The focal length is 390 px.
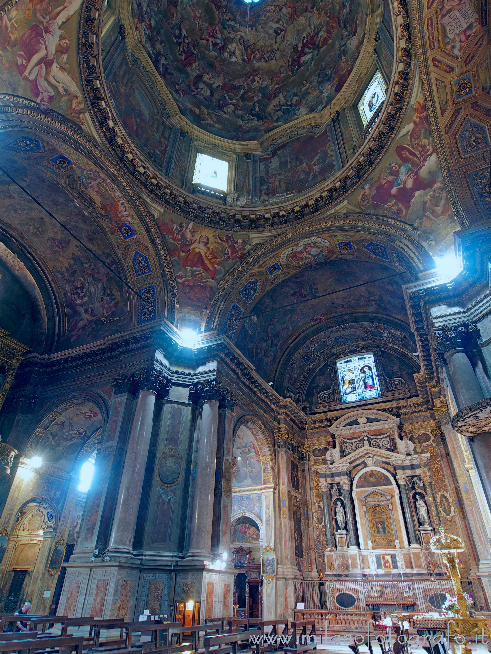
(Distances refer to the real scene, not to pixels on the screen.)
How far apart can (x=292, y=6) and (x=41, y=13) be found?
11250mm

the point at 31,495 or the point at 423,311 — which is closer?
the point at 423,311

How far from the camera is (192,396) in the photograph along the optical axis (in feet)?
45.9

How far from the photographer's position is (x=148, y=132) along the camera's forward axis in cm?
1574

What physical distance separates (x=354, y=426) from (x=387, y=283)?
7.69 meters

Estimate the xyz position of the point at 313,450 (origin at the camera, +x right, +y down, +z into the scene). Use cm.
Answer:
(363, 661, 2092)

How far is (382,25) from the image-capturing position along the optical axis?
45.0 ft

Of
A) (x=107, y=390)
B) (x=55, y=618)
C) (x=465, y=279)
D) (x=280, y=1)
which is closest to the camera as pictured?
(x=55, y=618)

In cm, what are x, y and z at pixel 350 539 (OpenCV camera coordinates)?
(480, 977, 1797)

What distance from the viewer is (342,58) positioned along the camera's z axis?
647 inches

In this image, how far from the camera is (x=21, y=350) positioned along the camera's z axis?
15.2m

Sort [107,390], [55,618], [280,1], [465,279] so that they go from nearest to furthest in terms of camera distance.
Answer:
[55,618], [465,279], [107,390], [280,1]

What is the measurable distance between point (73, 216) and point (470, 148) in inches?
541

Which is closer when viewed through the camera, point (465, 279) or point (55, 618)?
point (55, 618)

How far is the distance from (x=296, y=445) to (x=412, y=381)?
6.89m

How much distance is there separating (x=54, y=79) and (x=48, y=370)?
33.9 ft

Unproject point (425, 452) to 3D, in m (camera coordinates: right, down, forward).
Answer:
(8.48, 5.93, 18.44)

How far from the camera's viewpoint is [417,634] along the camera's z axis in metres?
9.43

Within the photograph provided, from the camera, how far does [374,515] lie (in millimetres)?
18328

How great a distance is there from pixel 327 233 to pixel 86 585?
13.9 meters

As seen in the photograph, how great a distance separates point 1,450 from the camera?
13.5m

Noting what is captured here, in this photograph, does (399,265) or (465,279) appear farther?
(399,265)

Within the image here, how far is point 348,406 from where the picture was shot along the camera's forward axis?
21.0 metres
